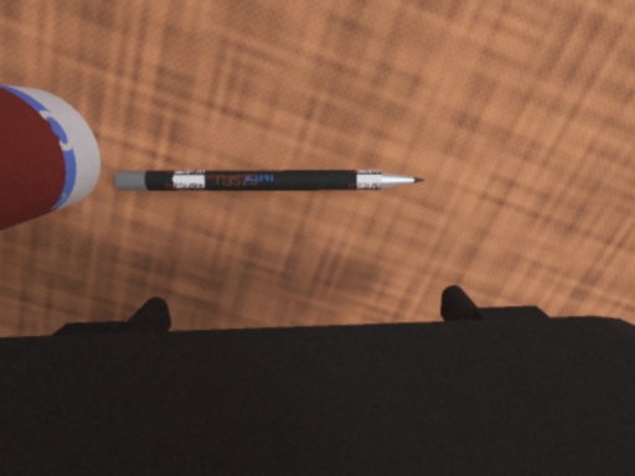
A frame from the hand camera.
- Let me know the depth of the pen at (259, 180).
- approximately 13.4 centimetres
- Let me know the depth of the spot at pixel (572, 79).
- approximately 13.0 centimetres
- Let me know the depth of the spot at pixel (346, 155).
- approximately 13.9 centimetres
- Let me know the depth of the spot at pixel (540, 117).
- approximately 13.5 centimetres
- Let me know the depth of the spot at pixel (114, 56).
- approximately 12.6 centimetres
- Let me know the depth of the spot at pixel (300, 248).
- approximately 15.3 centimetres
